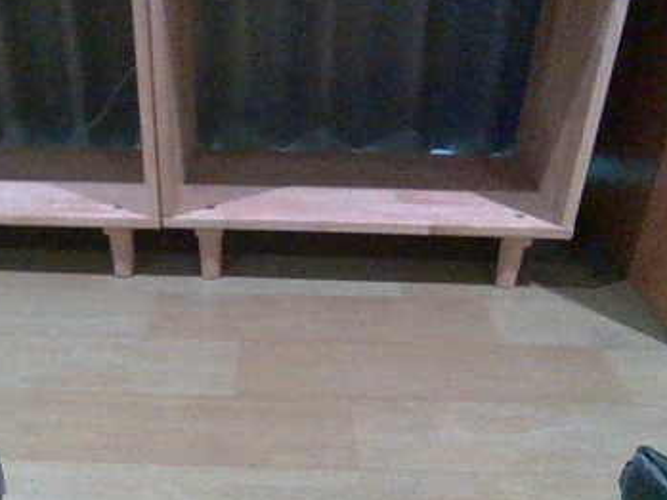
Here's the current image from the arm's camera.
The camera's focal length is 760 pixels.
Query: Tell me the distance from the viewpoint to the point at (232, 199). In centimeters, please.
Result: 120.2 centimeters
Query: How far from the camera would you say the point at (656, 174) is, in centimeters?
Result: 114.8 centimeters
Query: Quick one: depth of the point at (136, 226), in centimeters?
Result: 112.4 centimeters
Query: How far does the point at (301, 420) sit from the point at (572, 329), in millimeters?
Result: 441 millimeters
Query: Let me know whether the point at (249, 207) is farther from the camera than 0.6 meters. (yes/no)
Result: yes
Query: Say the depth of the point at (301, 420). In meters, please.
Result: 0.901 meters
